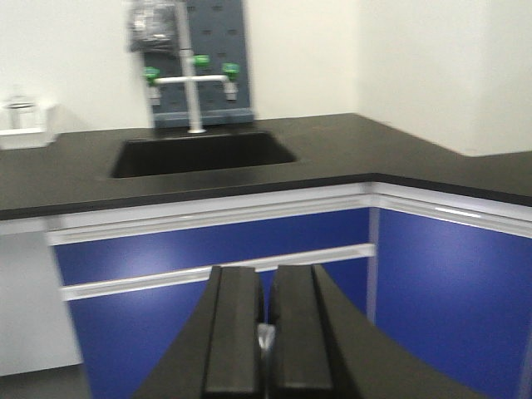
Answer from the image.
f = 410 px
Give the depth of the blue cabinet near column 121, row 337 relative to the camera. From the lens, the blue cabinet near column 121, row 337 is about 101.0 cm away.
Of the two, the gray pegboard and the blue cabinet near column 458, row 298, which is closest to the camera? Looking at the gray pegboard and the blue cabinet near column 458, row 298, the camera sits closer to the blue cabinet.
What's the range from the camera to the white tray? The distance from the camera to the white tray is 132.0 cm.
